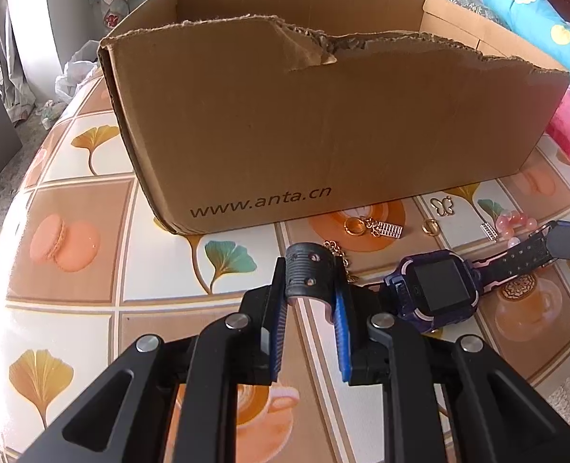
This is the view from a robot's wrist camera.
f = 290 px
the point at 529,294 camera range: 141 mm
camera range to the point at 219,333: 78 mm
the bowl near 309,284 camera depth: Bowl not found
